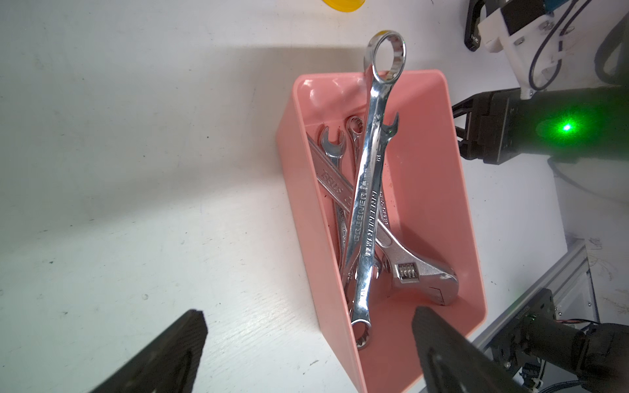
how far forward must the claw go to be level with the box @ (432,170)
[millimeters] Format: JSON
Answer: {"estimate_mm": 161}
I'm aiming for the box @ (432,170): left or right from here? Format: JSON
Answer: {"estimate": "right"}
